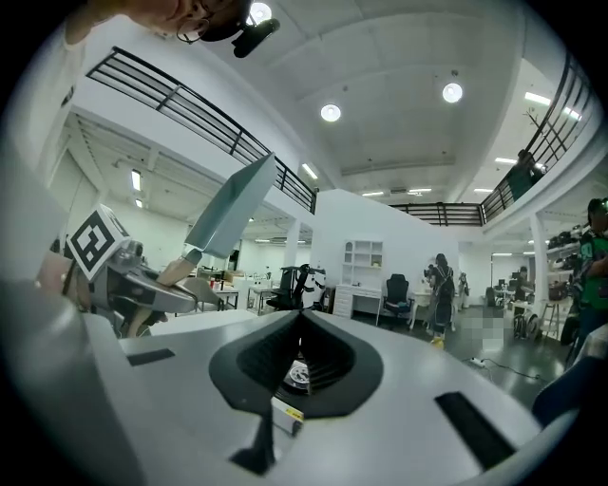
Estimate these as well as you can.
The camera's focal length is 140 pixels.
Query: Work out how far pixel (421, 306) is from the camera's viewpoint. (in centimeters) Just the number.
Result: 252
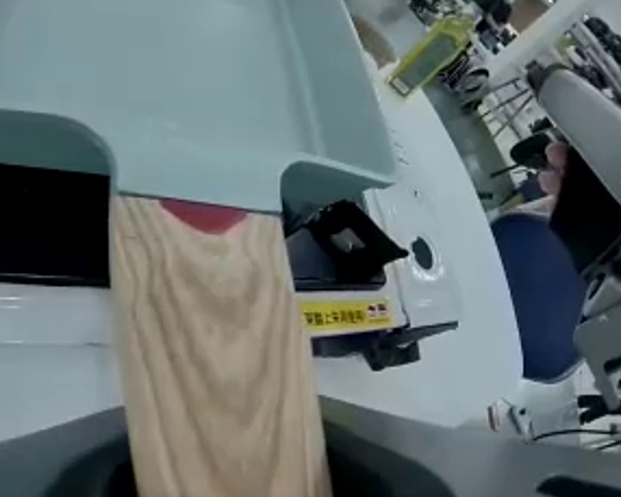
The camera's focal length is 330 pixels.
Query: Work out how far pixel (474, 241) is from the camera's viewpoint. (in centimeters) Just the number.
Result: 47
